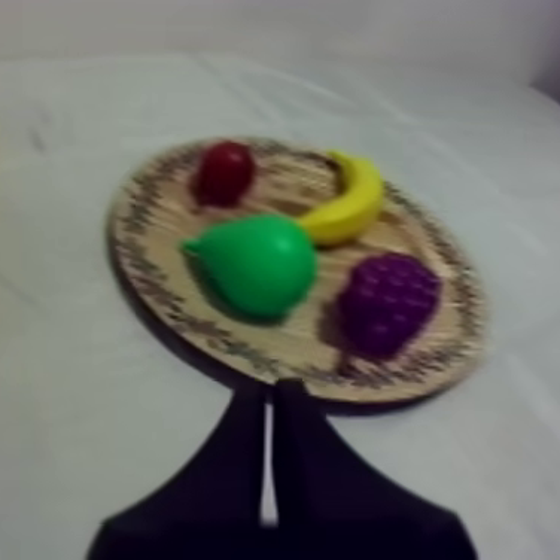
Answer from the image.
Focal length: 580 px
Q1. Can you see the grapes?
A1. Yep

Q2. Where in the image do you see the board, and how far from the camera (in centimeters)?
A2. (146,268), 39.7 centimeters

